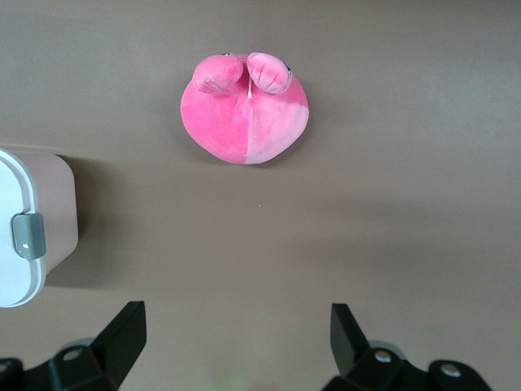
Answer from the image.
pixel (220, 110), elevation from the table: 13.6 centimeters
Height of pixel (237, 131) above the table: 13.5 centimeters
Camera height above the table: 55.1 centimeters
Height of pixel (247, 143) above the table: 13.0 centimeters
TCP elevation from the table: 40.5 centimeters
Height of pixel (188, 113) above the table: 9.7 centimeters
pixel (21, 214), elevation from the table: 17.1 centimeters
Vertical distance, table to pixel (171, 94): 0.0 centimeters
